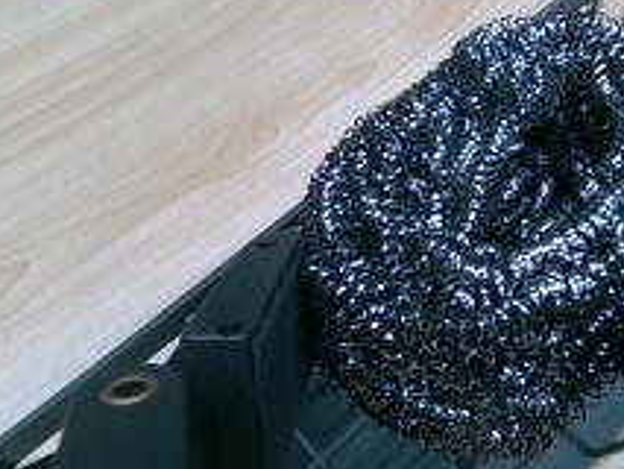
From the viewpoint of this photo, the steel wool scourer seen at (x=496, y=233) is 84 mm away.
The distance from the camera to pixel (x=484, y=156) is 86 mm.
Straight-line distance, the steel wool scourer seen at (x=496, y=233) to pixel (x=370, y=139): 23 mm.
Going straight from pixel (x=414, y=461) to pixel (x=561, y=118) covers 146 mm.
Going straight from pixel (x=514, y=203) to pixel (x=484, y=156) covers 8 mm.
